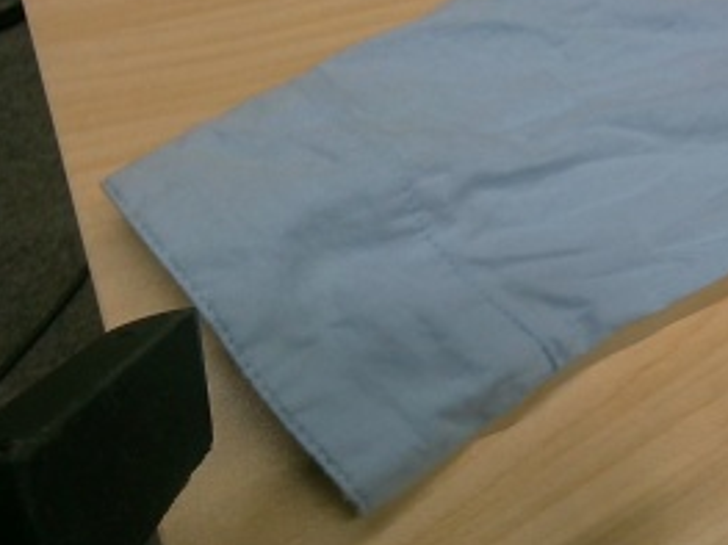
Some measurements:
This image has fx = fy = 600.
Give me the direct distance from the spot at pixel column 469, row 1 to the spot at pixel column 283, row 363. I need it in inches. 5.3 inches
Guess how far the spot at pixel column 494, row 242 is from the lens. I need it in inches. 5.3 inches
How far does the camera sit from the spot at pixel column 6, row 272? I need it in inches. 42.2 inches
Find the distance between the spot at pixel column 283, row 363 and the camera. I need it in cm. 12.2 centimeters
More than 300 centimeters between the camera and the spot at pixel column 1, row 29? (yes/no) no
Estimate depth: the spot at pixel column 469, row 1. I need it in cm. 18.9 centimeters
